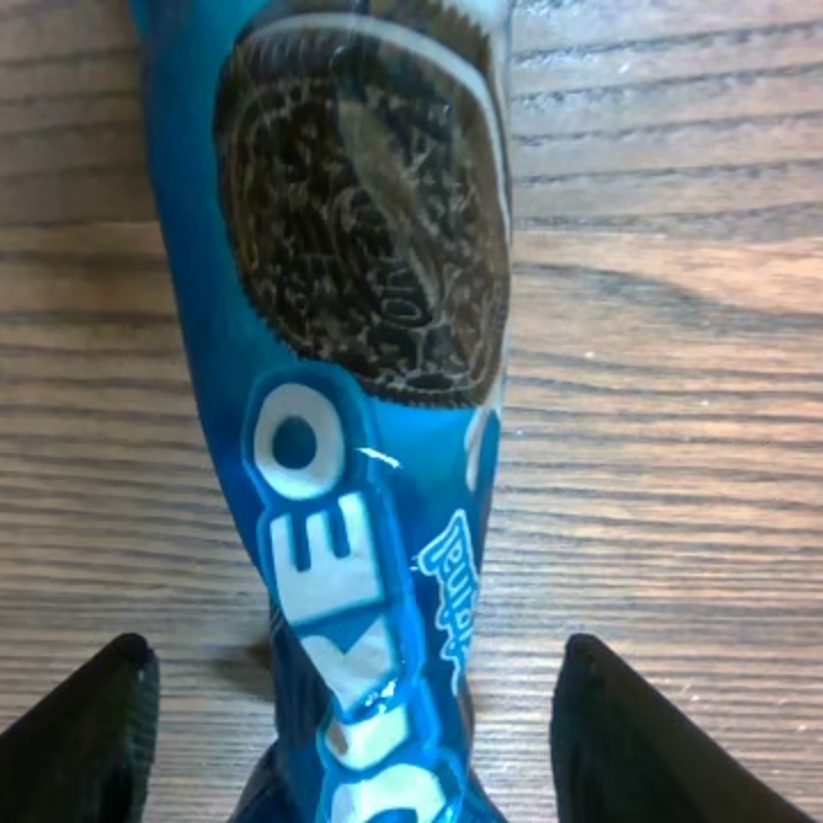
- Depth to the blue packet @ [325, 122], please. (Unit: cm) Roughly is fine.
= 7
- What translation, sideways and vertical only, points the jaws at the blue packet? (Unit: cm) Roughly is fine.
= 0 left, 7 up
